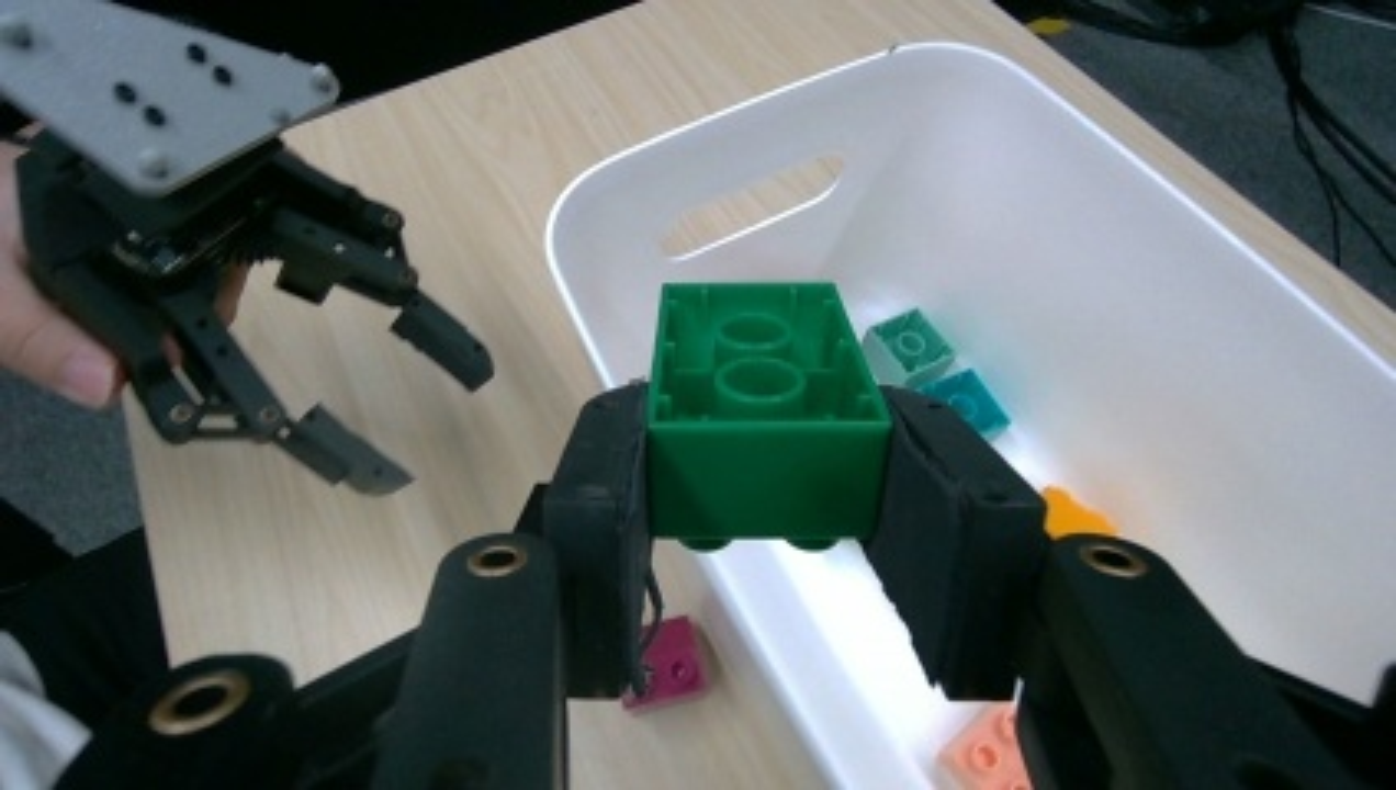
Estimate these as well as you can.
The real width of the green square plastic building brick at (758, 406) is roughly 3 cm.
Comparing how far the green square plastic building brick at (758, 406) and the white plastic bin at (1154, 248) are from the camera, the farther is the white plastic bin.
